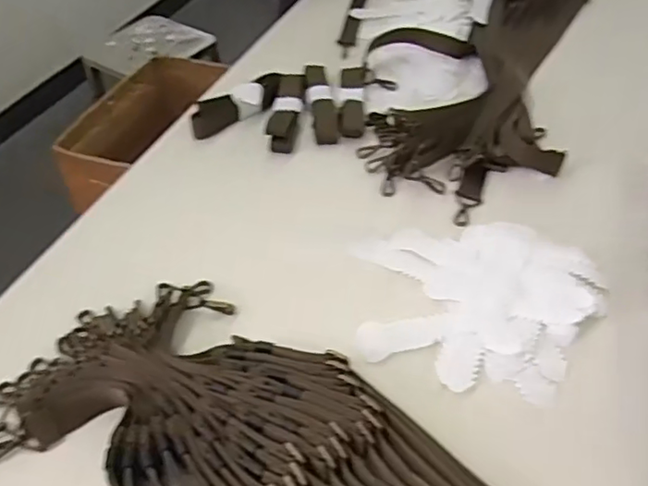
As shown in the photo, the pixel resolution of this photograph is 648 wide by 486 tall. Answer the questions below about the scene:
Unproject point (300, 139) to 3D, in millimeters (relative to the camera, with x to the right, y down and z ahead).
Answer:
(-37, -167, 973)

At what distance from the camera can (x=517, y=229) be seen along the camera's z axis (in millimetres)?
809

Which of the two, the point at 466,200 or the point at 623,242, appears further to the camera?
the point at 466,200

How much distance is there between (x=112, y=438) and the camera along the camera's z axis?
578 millimetres

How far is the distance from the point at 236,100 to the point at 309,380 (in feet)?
1.801

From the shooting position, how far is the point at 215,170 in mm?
919

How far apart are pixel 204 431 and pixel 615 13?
1.165 meters

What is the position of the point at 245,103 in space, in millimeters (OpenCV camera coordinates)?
(-130, -232, 1002)

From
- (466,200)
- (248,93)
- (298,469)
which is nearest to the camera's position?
(298,469)

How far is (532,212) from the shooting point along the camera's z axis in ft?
2.746

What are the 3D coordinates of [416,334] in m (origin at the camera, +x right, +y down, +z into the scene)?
(0.105, 0.103, 0.688)

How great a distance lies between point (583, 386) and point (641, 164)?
1.287 feet

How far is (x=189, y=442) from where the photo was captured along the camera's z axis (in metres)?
0.577

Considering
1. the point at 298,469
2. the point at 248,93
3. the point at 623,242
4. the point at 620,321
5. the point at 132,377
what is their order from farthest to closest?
the point at 248,93 > the point at 623,242 > the point at 620,321 > the point at 132,377 > the point at 298,469

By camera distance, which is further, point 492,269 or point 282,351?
point 492,269

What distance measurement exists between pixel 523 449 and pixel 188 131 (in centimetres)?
68.0

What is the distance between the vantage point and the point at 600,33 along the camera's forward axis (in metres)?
1.205

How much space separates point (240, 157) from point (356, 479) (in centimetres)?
54.4

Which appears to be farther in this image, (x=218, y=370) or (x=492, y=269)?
(x=492, y=269)

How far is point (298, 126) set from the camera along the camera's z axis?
0.989 m

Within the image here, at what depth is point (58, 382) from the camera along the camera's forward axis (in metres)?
0.635

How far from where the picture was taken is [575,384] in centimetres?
64.5

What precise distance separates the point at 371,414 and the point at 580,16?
1020 millimetres
